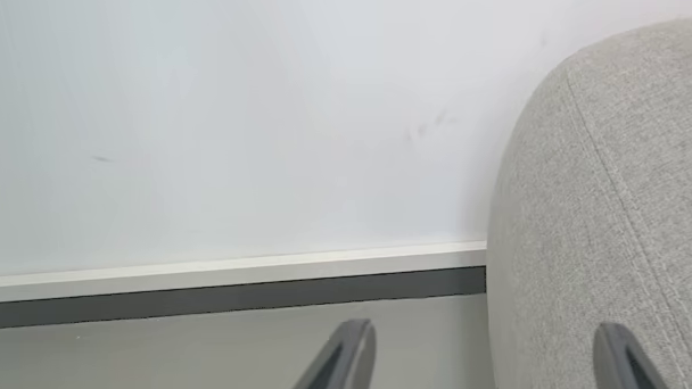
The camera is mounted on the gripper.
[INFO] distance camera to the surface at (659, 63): 10.1 in
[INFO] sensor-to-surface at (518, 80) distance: 18.7 in
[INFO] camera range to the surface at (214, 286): 25.0 in
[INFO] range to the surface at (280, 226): 23.3 in
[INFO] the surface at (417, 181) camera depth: 21.3 in
